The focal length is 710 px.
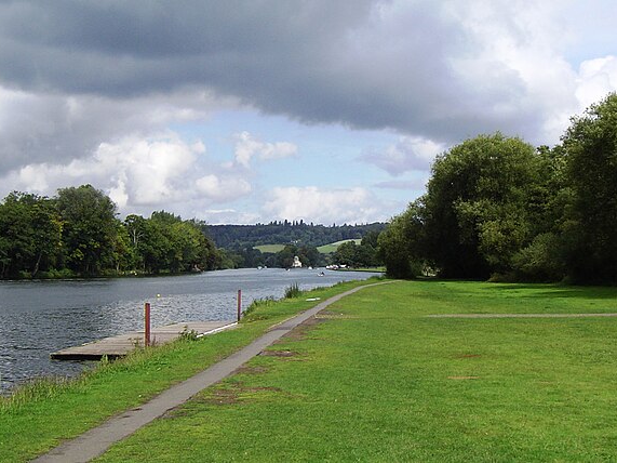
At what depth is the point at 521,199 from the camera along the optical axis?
7691 cm

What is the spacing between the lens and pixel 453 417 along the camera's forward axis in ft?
36.8

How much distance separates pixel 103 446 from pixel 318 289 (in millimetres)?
56800

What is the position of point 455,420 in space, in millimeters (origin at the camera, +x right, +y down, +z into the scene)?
(2257, 2897, 10969)

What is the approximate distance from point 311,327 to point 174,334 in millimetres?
8436

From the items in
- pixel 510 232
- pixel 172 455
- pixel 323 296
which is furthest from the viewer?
pixel 510 232

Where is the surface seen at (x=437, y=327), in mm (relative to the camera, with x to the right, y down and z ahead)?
(4863, 3618, 27002)

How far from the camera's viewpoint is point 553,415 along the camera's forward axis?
11214 mm

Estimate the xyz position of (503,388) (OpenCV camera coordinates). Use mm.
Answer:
(3731, 3017, 13705)

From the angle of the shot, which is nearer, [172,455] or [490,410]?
[172,455]

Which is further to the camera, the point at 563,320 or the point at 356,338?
the point at 563,320

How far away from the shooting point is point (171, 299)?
66.9 m

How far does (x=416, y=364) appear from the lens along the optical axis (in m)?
17.4

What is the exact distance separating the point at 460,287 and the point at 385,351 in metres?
45.5

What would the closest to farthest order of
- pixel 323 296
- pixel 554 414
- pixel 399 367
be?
pixel 554 414 < pixel 399 367 < pixel 323 296

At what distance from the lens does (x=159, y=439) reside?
32.2 feet

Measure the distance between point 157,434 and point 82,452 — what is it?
1215 millimetres

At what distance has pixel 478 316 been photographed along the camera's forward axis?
3221 centimetres

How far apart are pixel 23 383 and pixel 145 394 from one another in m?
8.68

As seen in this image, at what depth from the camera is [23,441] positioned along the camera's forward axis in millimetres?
10082

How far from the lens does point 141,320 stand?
4518 cm

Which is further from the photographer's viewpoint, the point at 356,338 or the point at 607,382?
the point at 356,338

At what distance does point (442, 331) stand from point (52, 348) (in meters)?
17.2
